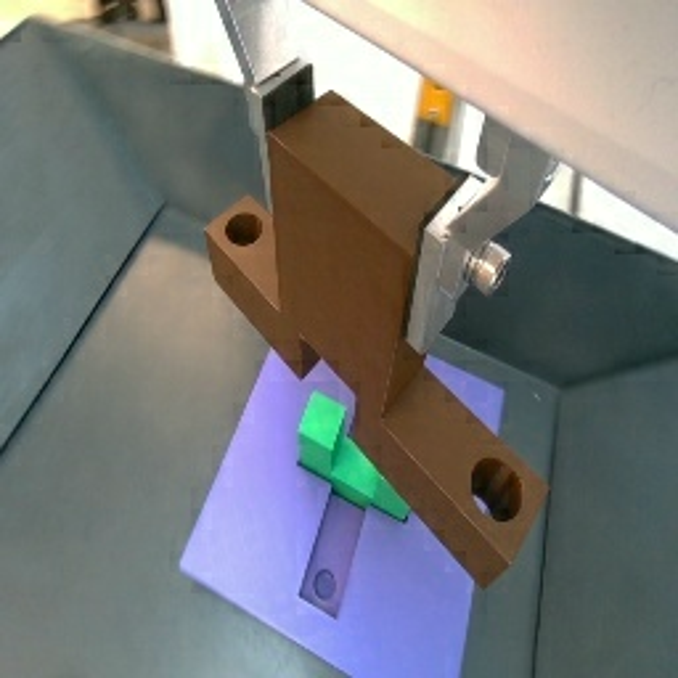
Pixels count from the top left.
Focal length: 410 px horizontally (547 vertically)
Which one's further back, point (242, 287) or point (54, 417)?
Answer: point (54, 417)
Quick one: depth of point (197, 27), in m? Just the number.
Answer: 0.475
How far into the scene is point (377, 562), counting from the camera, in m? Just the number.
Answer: 0.345
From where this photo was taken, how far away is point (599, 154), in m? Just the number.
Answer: 0.063
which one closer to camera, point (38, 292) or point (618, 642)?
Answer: point (618, 642)
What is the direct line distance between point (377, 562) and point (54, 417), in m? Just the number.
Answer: 0.359
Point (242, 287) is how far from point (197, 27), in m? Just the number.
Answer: 0.377
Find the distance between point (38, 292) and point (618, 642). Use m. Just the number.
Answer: 0.610
